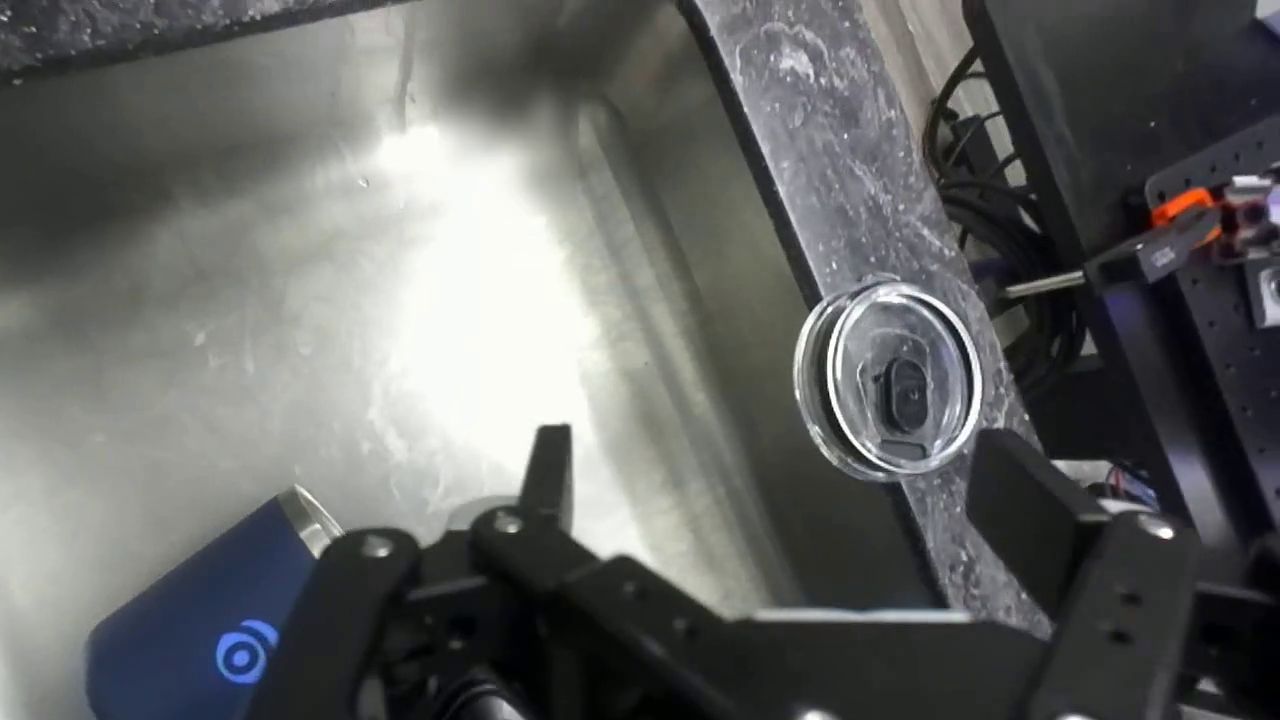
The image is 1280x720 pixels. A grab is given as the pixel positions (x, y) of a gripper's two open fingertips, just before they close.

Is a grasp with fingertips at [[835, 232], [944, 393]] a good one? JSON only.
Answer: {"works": false, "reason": "finger_hits_object"}

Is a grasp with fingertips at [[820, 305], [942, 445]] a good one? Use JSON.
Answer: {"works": true}

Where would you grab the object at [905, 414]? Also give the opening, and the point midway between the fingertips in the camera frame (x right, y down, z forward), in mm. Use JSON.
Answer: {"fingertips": [[859, 258], [967, 415]], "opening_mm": 90, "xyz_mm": [124, -11, 332]}

